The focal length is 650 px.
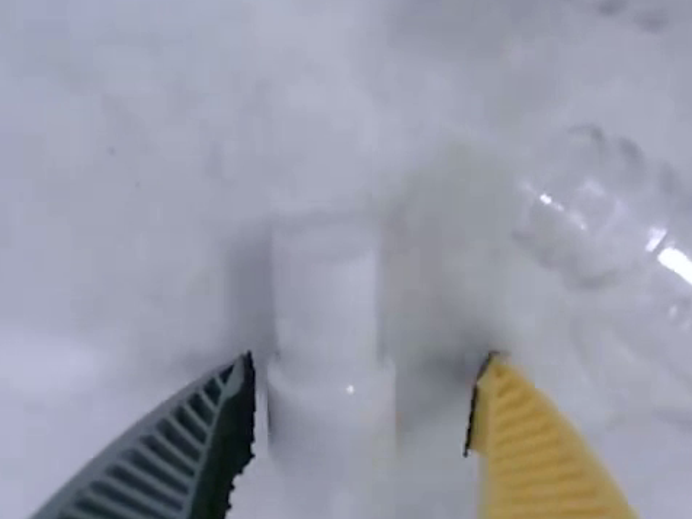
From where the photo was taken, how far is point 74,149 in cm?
10.6

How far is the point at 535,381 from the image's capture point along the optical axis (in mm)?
134

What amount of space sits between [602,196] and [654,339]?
1.35 inches

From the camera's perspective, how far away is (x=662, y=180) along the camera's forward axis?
0.392 ft

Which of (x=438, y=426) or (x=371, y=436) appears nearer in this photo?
(x=371, y=436)

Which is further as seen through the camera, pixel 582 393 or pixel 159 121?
pixel 582 393

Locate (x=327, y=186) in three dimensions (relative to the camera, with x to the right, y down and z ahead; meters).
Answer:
(-0.003, -0.012, 0.113)

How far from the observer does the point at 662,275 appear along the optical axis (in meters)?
0.128

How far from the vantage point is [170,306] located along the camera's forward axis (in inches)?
4.65

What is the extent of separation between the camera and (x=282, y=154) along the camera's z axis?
11.0cm

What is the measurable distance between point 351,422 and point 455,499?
47mm

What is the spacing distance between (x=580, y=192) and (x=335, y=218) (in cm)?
4.4

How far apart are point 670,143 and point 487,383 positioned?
0.052 m

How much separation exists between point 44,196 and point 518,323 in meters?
0.089

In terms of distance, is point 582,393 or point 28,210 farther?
point 582,393

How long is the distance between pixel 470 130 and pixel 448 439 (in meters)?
0.064

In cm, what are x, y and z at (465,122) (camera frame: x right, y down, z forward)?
(2.0, -2.3, 11.1)

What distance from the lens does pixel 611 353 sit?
134 mm

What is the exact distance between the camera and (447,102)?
110mm

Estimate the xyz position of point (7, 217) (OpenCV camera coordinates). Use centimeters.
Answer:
(-5.7, -0.7, 10.9)

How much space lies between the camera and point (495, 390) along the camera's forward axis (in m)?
0.113
